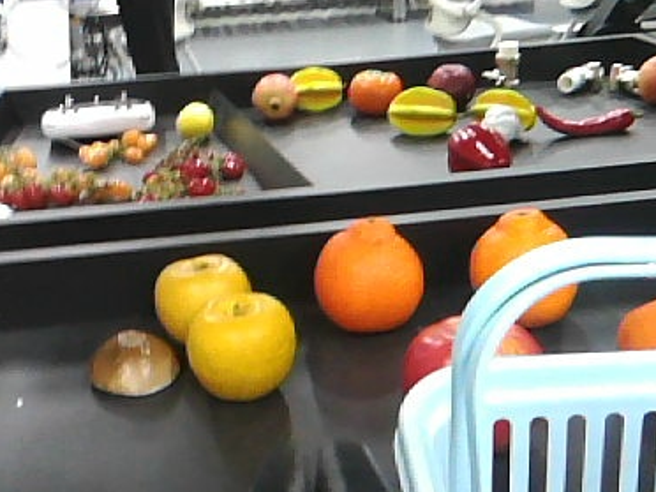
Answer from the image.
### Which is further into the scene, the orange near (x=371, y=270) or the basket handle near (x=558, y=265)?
the orange

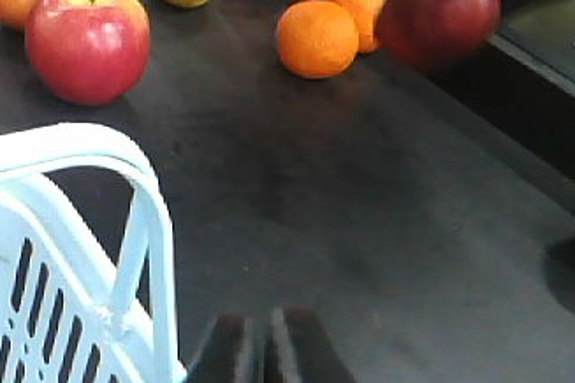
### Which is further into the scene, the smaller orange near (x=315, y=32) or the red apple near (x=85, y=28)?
the smaller orange

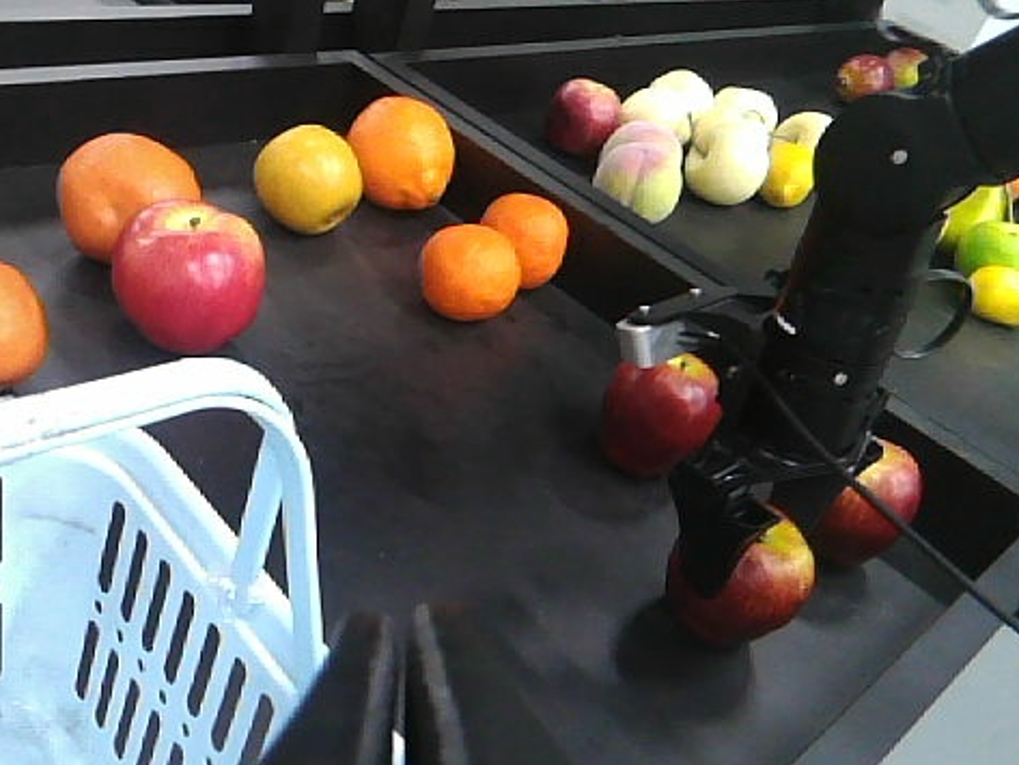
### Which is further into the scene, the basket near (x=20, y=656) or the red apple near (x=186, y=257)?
the red apple

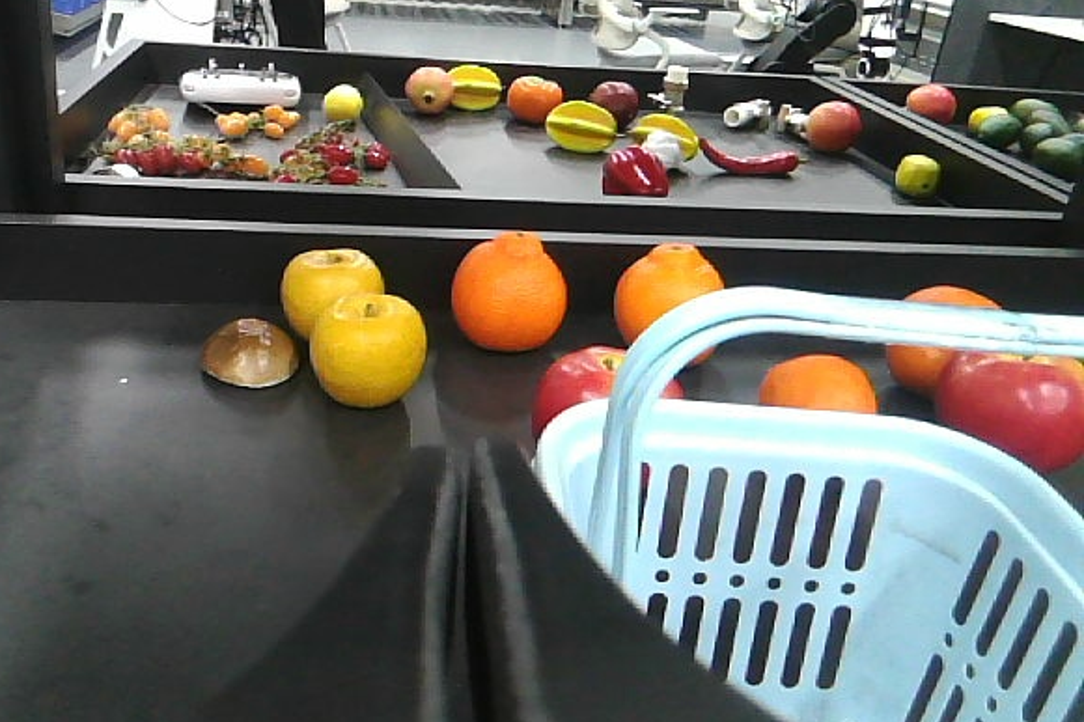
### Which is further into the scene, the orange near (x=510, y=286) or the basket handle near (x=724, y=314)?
the orange

